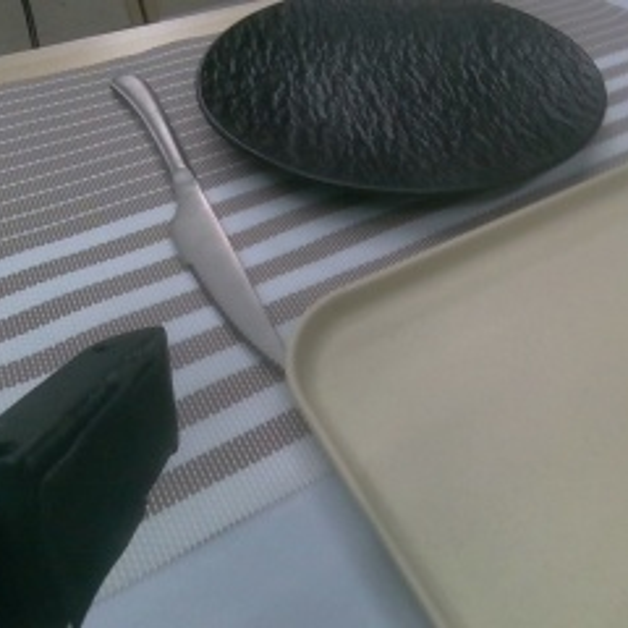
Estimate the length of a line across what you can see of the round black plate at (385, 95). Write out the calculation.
Real size ≈ 20.1 cm
Edge pixels: (200, 96), (605, 96)
Apparent size = 605 - 200 = 405 px
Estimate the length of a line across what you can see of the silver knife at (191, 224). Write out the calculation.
Real size ≈ 2.0 cm
Edge pixels: (171, 235), (213, 213)
Apparent size = sqrt((213 - 171)^2 + (235 - 213)^2) = 47 px
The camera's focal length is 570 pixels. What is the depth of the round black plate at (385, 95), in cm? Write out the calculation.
Depth = focal length * real size / apparent size = 570 * 20.1 / 405 = 28.3 cm
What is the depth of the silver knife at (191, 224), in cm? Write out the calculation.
Depth = focal length * real size / apparent size = 570 * 2.0 / 47 = 24.3 cm
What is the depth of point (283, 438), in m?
0.18
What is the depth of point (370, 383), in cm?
19.5
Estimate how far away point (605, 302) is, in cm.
22.2
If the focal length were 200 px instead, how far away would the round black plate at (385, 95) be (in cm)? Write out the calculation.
Depth = focal length * real size / apparent size = 200 * 20.1 / 405 = 9.9 cm
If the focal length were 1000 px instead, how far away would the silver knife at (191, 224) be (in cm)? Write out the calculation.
Depth = focal length * real size / apparent size = 1000 * 2.0 / 47 = 42.6 cm
